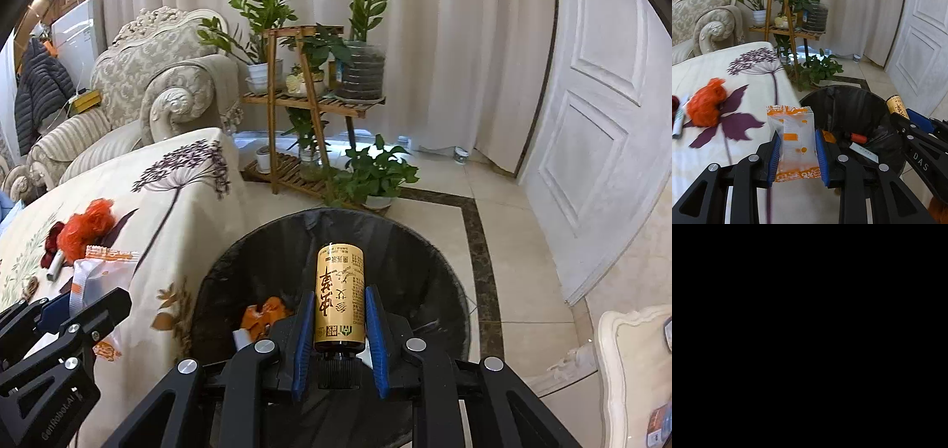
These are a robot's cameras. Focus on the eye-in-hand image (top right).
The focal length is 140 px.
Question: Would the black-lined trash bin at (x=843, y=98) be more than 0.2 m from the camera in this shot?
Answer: yes

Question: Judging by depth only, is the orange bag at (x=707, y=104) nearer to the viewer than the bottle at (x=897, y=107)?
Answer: yes

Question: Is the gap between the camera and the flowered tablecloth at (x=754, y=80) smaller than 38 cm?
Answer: yes

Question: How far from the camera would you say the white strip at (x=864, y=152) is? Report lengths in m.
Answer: About 0.323 m.

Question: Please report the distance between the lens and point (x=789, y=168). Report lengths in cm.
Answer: 10.6 cm or so.

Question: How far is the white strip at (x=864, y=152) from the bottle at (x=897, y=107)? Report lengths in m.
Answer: They're about 0.200 m apart.

